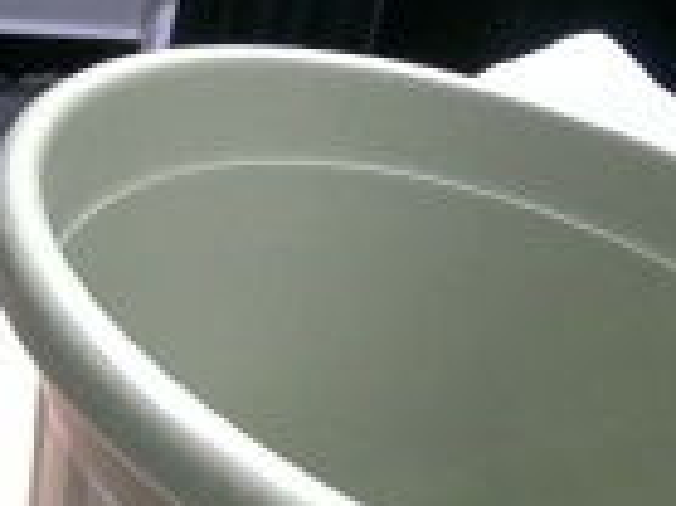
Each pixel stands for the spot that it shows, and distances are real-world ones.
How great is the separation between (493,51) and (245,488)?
6.004ft

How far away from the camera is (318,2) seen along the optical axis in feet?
9.341

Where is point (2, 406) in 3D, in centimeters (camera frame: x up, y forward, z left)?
(-6.3, 43.7, 14.0)

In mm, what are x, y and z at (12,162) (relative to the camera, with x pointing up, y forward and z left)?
(16, 179, 56)

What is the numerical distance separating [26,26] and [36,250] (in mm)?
2152

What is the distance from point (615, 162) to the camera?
29.4cm

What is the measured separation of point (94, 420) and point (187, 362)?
5.26 inches

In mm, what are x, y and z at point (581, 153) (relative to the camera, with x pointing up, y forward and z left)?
(28, 296, -68)

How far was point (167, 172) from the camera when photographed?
0.835 feet

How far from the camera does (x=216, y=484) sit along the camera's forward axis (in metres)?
0.127

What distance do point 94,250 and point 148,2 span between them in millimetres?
2160

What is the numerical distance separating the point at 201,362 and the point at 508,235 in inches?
3.64

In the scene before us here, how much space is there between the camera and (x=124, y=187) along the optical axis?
0.789 feet

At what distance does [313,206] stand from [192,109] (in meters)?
0.048

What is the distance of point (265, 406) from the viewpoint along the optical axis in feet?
0.941

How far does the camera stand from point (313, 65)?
28.1 centimetres

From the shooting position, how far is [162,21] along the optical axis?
2.288 m

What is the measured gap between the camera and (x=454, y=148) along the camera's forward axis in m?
0.297
